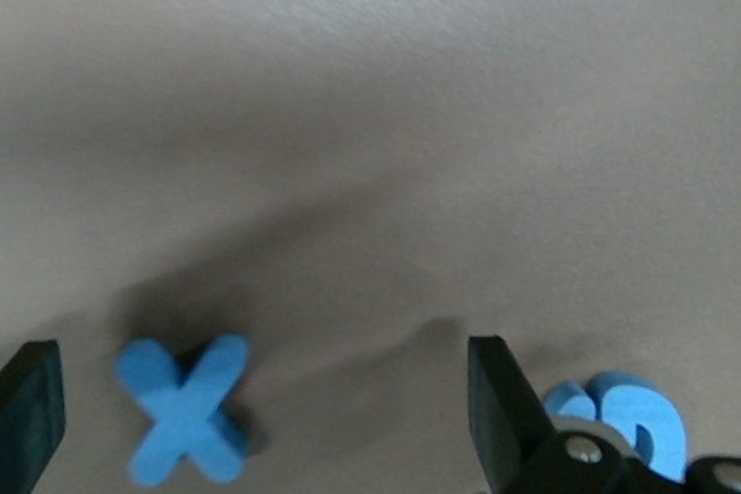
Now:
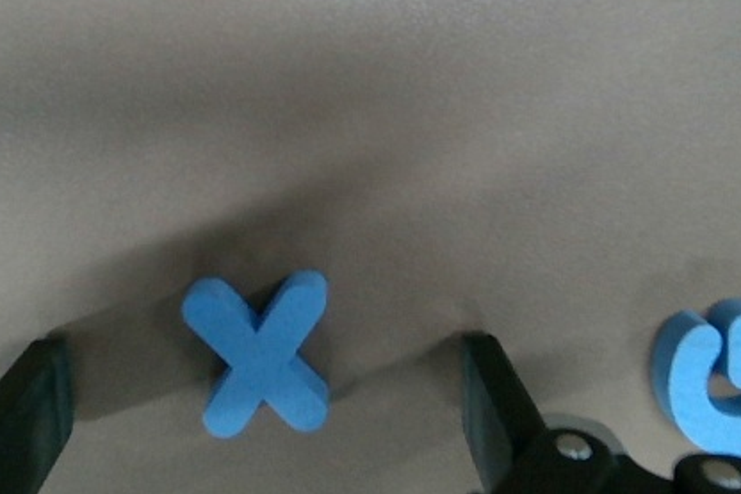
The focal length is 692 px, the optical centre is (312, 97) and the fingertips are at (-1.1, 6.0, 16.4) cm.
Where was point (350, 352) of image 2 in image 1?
[268, 409]
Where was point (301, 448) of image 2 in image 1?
out of view
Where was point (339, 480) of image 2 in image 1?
out of view
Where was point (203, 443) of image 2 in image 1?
[129, 492]
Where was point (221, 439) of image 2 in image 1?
[145, 488]
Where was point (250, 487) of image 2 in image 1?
out of view
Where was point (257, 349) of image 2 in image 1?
[180, 406]
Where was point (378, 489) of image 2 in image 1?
out of view
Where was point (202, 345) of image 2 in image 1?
[131, 401]
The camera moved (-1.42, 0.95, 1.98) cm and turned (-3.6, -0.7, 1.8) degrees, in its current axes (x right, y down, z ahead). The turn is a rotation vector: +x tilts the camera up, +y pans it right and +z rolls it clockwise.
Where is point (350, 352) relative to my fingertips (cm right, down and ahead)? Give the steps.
Match in image 1: (268, 409)
Lens distortion: small
Corrected for the turn = (268, 409) rotated by (3.6, 0.7, -1.8) degrees = (286, 359)
Shift in x = 286 − 350 = -64 px
Pixels from centre = 286 − 312 = -26 px
Depth = (focal length × move right − pixels from centre × move ahead) / shift = (692 × (-1.42) − (-26) × 1.98) / (-64) = (-982.64 − (-51.48)) / (-64) = -931.16 / (-64) = 14.5 cm
Right of the camera = (x − centre x) × depth / focal length = (350 − 312) × 14.5 / 692 = 0.8 cm
Down from the camera = (y − centre y) × depth / focal length = (352 − 97) × 14.5 / 692 = 5.3 cm
From the fingertips = (right, down, depth) − fingertips = (0.8, 5.3, 14.5) − (-1.1, 6.0, 16.4) = (1.9, -0.7, -1.9) cm
Is that point where the fingertips would close? yes
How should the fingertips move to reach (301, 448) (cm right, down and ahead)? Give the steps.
Match in image 1: out of view, so can't triangulate
Depth ≈ 14.7 cm
Right of the camera = (x − centre x) × depth / focal length = (301 − 312) × 14.7 / 692 = -0.2 cm
Down from the camera = (y − centre y) × depth / focal length = (448 − 97) × 14.7 / 692 = 7.5 cm
From the fingertips = (right, down, depth) − fingertips = (-0.2, 7.5, 14.7) − (-1.1, 6.0, 16.4) = (0.9, 1.5, -1.7) cm
Is that point where the fingertips would close? maybe
